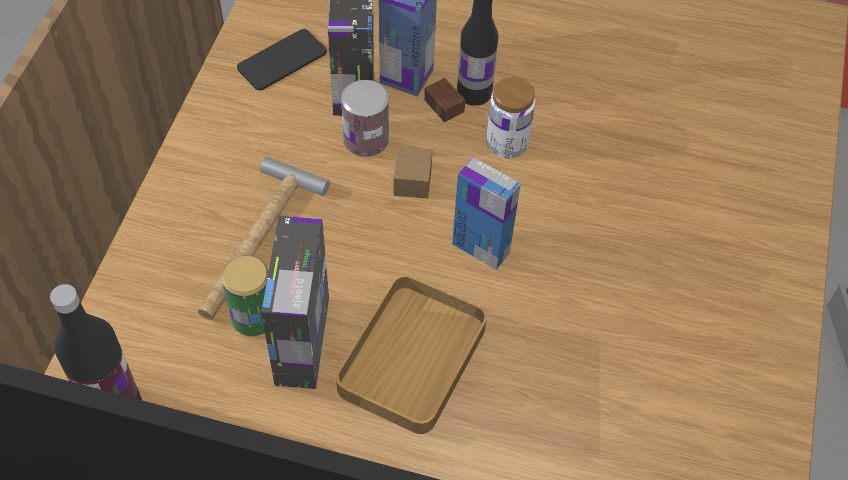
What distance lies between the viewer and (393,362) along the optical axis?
1.628 m

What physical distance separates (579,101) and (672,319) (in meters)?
0.434

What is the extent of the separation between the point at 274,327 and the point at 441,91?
0.591 m

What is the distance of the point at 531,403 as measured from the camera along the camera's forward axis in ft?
5.251

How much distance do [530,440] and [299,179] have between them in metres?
0.547

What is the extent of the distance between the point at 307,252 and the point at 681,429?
0.576m

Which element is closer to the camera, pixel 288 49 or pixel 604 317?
pixel 604 317

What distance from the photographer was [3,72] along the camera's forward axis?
3.138 metres

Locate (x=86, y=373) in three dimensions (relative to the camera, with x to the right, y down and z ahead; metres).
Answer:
(-0.420, 0.166, 1.416)

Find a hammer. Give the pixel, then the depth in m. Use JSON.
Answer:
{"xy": [267, 219], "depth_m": 1.735}

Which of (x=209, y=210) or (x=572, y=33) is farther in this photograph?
(x=572, y=33)

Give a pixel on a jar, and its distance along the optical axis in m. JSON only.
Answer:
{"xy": [510, 117], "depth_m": 1.752}

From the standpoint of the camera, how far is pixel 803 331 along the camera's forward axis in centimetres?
167.7

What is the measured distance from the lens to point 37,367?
2.035 m

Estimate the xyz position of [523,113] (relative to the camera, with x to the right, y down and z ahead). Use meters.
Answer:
(0.153, -0.195, 1.753)

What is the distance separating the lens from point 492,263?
1715mm

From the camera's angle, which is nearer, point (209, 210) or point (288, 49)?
point (209, 210)

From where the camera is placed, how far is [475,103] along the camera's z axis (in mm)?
1899

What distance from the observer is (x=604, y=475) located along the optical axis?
1543 mm
